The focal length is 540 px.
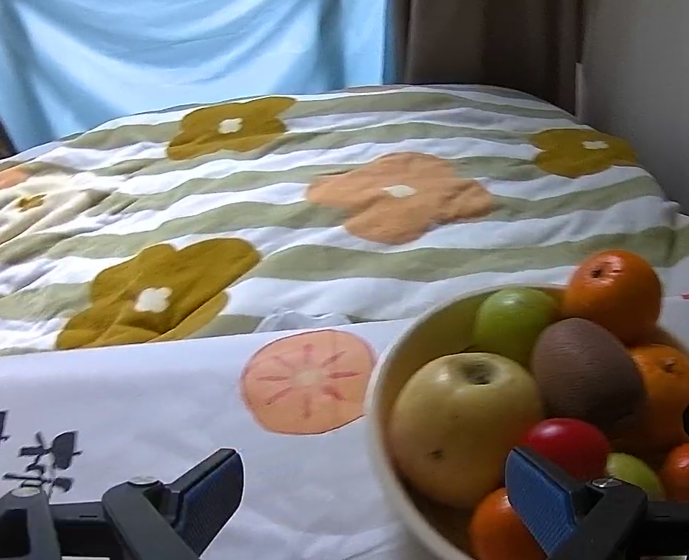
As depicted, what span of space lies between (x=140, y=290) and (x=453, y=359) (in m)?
0.579

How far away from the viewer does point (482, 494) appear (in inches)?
8.01

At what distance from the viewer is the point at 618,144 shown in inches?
37.72

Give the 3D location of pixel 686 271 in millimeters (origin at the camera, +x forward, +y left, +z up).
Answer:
(631, -467, 23)

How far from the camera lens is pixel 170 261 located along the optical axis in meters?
0.743

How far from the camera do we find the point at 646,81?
1.026m

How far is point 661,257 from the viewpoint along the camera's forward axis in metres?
0.668

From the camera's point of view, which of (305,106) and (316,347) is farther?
(305,106)

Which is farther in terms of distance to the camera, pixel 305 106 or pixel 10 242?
pixel 305 106

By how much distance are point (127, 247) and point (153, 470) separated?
61.2 centimetres

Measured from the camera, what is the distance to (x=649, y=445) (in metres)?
0.218

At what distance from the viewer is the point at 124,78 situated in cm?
140.9

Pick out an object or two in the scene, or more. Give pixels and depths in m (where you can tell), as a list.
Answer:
- glossy red tomato (564, 445): 0.182 m
- green apple (513, 316): 0.278 m
- white cloth (132, 427): 0.291 m
- yellow apple (463, 427): 0.207 m
- cream bowl (384, 406)
- flowered quilt (312, 219): 0.799 m

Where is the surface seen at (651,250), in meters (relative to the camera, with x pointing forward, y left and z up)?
(0.678, -0.436, 0.051)

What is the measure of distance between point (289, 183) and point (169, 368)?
0.610m

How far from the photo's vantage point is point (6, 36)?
1.251 meters

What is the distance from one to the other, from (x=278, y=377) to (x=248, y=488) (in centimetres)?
7.7
